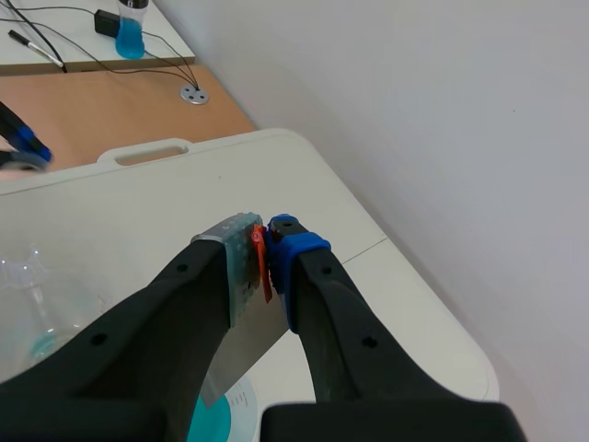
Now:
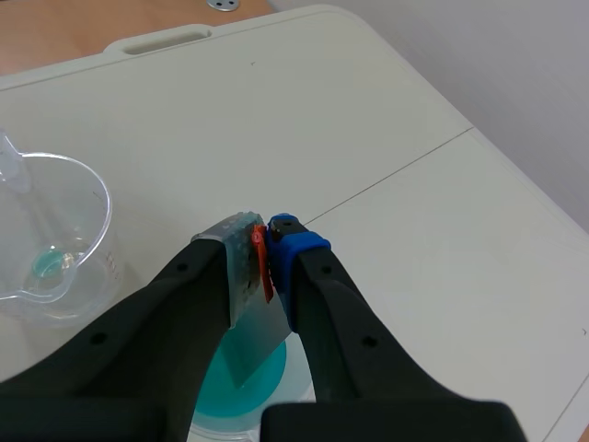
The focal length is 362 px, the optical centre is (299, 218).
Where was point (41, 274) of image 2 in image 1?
[37, 355]
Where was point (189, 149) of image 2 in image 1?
[164, 250]
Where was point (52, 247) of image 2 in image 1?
[49, 331]
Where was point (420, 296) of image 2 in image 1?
hidden
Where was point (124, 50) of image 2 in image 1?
[115, 158]
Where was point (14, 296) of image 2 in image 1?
hidden
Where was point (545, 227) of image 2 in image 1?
[435, 321]
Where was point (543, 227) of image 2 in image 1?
[433, 321]
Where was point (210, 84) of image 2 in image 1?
[184, 193]
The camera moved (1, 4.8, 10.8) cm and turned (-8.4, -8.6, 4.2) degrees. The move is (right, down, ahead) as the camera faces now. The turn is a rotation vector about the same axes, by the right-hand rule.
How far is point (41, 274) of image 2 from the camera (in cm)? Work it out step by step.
Same point in image 1: (37, 355)
Lens distortion: too large to triangulate
Depth ≈ 25.9 cm
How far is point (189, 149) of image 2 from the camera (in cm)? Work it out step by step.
Same point in image 1: (164, 250)
Lens distortion: small
Corrected for the turn = (164, 250) rotated by (8.4, 8.6, -4.2) degrees = (224, 204)
Shift in y = 204 - 149 = 55 px
Pixels from centre = 204 - 218 = -14 px
Depth = (focal length · move down - pixels from centre · move ahead) / shift = (362 · 4.8 - (-14) · 10.8) / 55 = (1737.6 - (-151.2)) / 55 = 1888.8 / 55 = 34.3 cm
